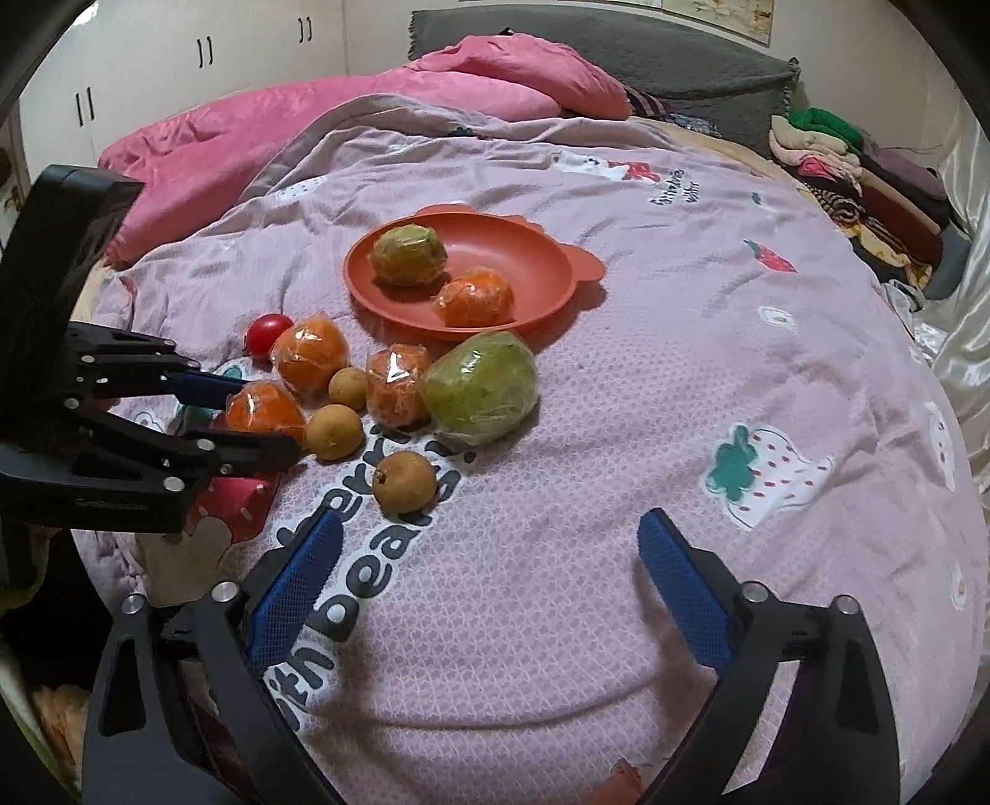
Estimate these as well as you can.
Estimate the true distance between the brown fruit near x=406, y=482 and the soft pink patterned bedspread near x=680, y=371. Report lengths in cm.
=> about 14.3 cm
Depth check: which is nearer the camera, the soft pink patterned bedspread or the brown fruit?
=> the brown fruit
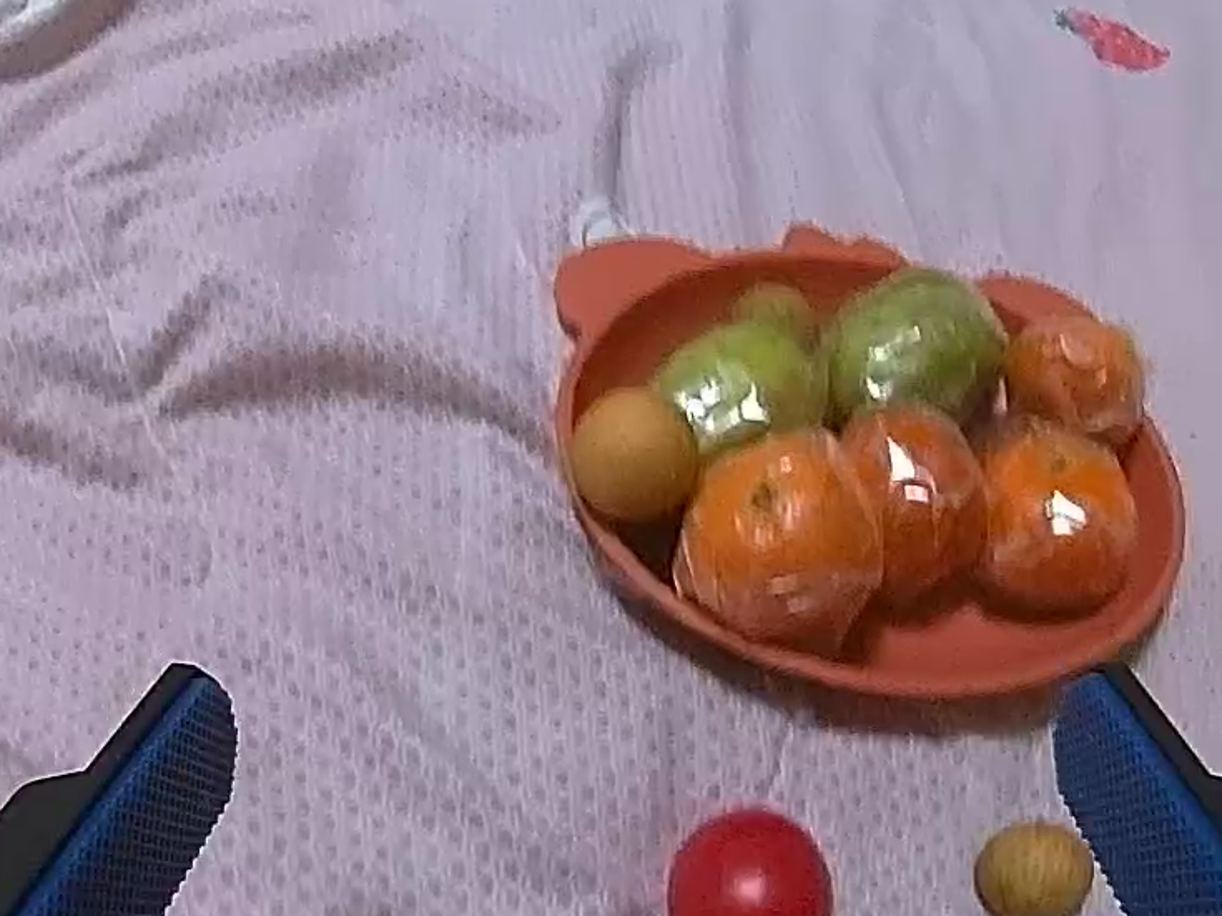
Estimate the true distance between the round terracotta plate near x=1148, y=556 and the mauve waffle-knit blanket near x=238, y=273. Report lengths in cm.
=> about 22.8 cm
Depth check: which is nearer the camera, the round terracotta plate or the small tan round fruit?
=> the small tan round fruit
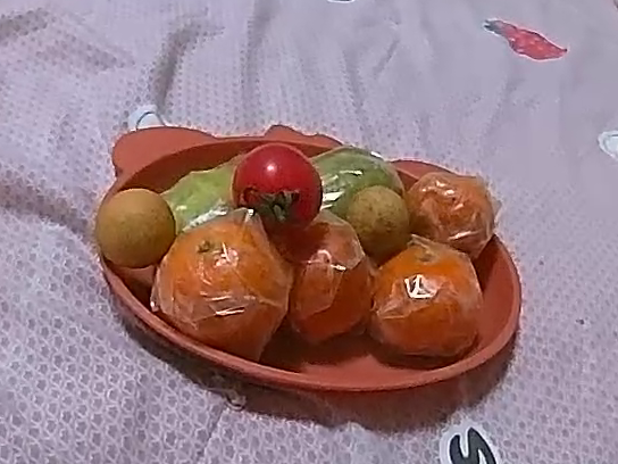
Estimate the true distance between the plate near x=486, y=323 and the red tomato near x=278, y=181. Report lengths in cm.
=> about 9.6 cm
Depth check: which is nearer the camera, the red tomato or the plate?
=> the red tomato
